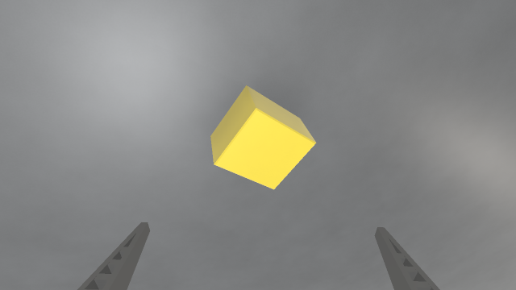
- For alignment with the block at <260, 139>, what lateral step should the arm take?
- 0.002 m to the left
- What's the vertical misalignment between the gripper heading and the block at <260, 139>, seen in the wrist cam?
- 0.007 m up
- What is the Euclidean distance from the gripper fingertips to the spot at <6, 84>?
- About 0.184 m
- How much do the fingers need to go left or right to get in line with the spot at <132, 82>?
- 0.090 m to the left
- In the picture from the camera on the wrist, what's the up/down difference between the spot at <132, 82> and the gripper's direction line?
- 0.041 m up
